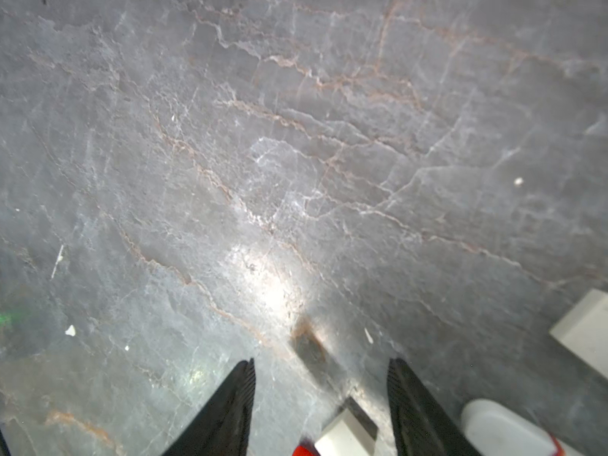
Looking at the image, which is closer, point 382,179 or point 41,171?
point 382,179

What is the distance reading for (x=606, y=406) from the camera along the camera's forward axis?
0.228ft

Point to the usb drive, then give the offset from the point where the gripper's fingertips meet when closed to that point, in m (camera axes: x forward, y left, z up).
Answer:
(345,434), offset (0.004, -0.009, -0.025)

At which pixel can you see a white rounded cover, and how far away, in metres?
(504, 429), 0.074 metres

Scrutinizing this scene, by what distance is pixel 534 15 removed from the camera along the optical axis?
74mm

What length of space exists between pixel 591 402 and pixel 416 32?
0.125 meters

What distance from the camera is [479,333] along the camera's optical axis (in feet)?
0.271

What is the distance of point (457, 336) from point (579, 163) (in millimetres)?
62

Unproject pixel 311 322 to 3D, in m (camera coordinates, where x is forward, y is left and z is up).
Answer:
(0.109, -0.003, -0.037)

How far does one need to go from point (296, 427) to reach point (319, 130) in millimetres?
120

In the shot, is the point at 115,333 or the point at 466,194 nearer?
the point at 466,194

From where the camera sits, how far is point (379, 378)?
3.82 inches

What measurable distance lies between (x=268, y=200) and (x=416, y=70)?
0.244 ft

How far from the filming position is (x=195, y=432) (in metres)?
0.064

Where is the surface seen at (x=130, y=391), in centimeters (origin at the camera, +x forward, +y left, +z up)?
(15.8, 10.2, -9.0)

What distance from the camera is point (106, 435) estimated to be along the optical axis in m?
0.168

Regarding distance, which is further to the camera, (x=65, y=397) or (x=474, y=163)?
(x=65, y=397)

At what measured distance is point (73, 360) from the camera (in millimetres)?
181

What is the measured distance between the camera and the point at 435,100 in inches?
3.39
